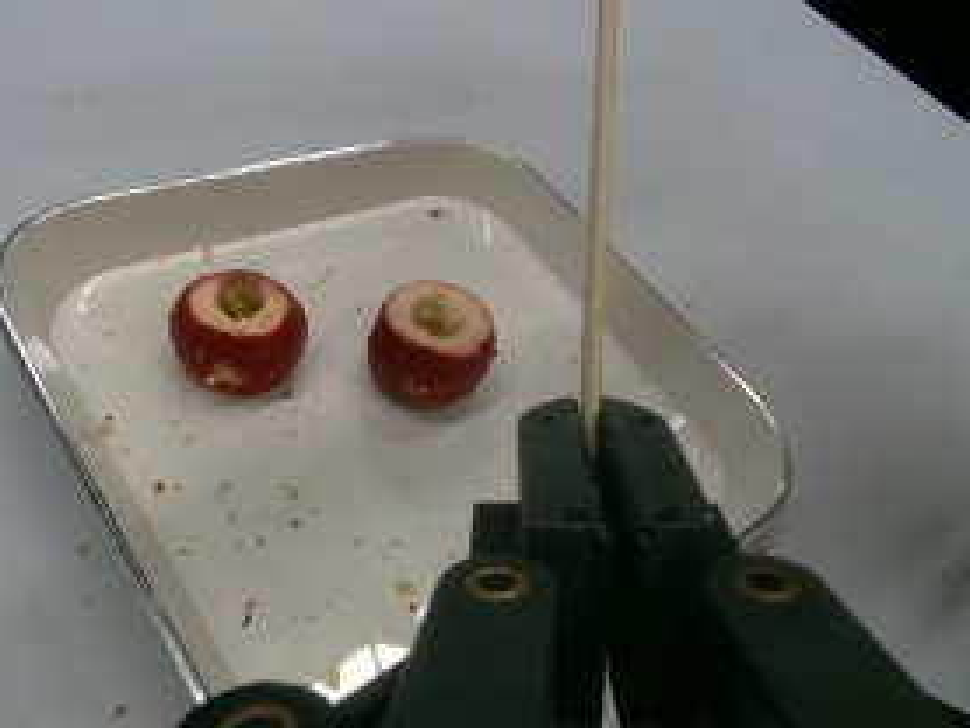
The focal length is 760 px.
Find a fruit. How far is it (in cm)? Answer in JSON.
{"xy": [236, 320], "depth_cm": 17.2}
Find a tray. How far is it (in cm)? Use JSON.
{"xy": [281, 498], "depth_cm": 16.2}
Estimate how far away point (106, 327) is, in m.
0.177
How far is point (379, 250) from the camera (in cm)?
21.8
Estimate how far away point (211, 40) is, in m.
0.263
